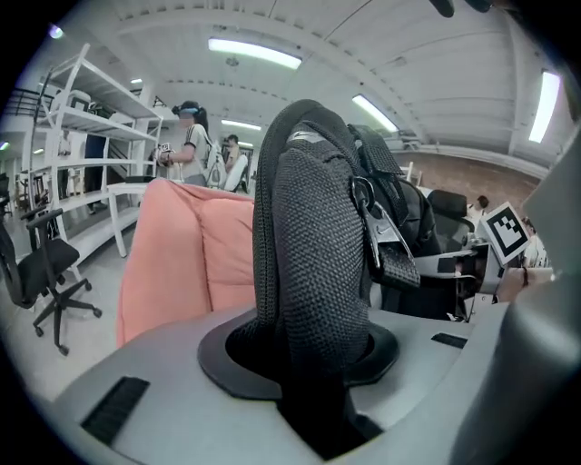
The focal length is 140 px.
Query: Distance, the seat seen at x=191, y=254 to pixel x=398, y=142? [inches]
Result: Going straight from the seat seen at x=191, y=254 to pixel x=398, y=142 covers 173.9in.
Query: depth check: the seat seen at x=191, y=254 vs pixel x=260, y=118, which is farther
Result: Between the seat seen at x=191, y=254 and pixel x=260, y=118, the greater distance from the camera belongs to pixel x=260, y=118.
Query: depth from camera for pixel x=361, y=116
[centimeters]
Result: Pixel x=361, y=116 has a depth from the camera of 252.2cm.
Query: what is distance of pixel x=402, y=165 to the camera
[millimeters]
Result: The camera sees pixel x=402, y=165 at a depth of 2951mm.
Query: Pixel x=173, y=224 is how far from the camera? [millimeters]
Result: Pixel x=173, y=224 has a depth from the camera of 229mm.
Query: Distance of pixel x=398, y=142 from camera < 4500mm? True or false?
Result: true
